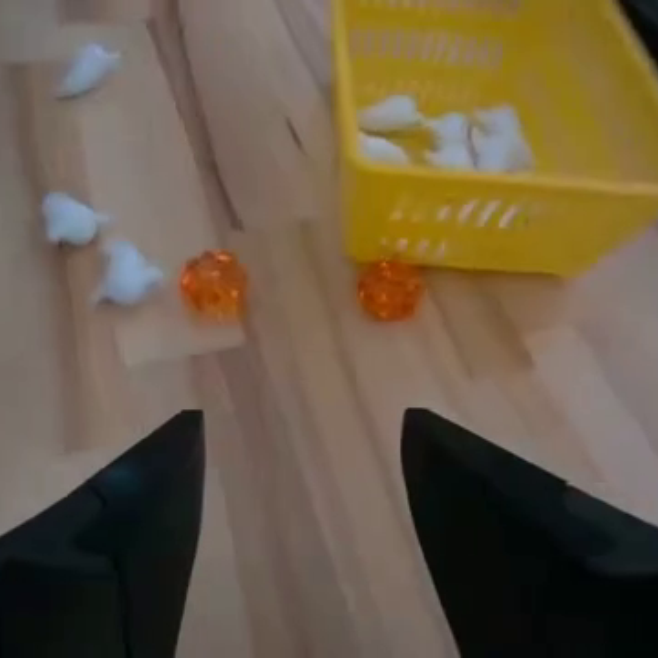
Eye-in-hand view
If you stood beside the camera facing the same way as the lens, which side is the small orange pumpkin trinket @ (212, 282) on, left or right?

Left.

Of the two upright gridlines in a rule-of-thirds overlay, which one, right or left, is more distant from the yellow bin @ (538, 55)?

Left.

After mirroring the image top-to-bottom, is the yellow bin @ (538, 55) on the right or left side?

Right.

